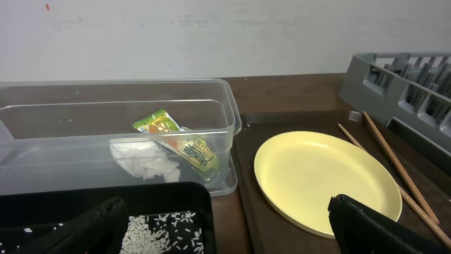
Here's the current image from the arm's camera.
Lateral offset direction of the pale yellow plate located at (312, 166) relative to the TCP: left or right?
Answer:
Going by the photo, right.
How much more must the gripper move forward for its fingers to be level with the pale yellow plate?
Answer:
207 millimeters along the approach axis.
